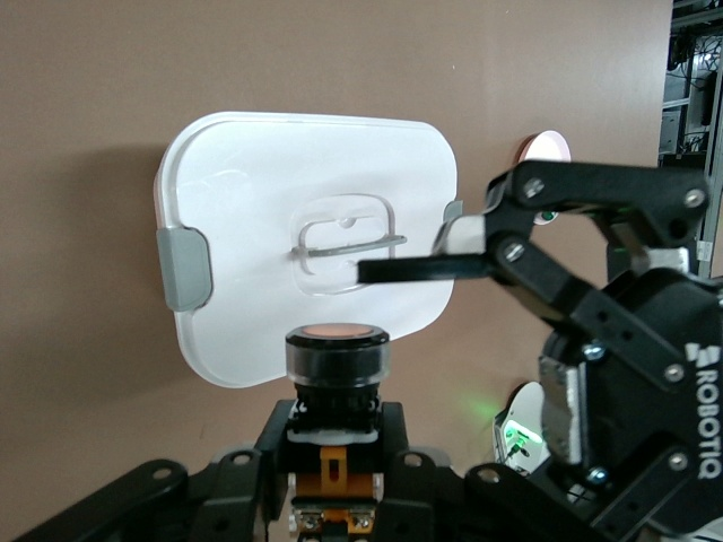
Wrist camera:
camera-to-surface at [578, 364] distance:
0.143 m.
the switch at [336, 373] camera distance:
0.134 m.
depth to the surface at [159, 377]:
0.493 m.
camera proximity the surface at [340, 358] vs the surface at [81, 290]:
The surface at [340, 358].
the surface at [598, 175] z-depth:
0.146 m.
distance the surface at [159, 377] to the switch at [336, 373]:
0.432 m.
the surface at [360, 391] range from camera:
0.137 m.
